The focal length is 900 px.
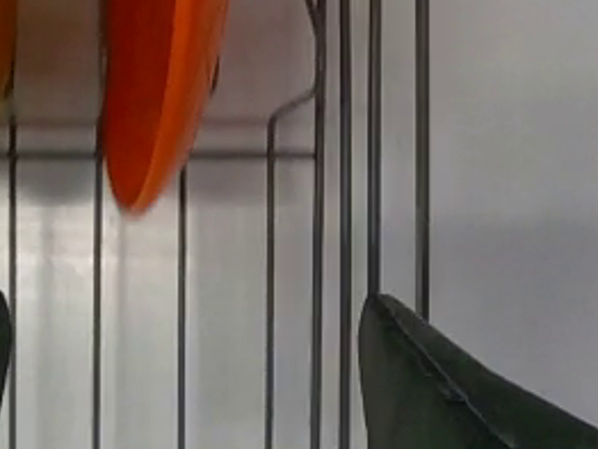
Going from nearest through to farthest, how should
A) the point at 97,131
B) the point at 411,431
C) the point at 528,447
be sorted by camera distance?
the point at 528,447
the point at 411,431
the point at 97,131

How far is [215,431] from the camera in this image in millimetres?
325

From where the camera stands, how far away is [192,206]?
0.323 m

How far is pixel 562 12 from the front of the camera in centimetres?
32.8

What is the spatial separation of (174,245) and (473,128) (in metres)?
0.115

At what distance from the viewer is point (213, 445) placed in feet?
1.065

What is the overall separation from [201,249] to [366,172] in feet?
0.214

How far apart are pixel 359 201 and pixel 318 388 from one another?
68 millimetres

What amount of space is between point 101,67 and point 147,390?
119 mm

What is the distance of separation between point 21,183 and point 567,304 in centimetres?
20.1

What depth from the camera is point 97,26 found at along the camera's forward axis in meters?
0.321

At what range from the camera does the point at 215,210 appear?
0.324 m

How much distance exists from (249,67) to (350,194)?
59 mm

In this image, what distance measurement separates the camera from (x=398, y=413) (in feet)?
0.405

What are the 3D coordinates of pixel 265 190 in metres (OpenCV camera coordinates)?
(-0.012, -0.012, 0.324)

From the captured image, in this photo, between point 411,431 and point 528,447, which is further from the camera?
point 411,431

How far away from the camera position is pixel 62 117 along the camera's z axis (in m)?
0.320

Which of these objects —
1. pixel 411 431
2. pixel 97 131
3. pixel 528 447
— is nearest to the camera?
pixel 528 447

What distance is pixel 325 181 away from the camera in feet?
1.065

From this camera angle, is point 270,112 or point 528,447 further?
point 270,112

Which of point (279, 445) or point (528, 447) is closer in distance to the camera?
point (528, 447)

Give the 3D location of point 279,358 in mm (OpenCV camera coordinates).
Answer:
(-8, 48, 325)

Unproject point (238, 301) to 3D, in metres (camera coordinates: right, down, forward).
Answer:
(-0.022, 0.028, 0.324)
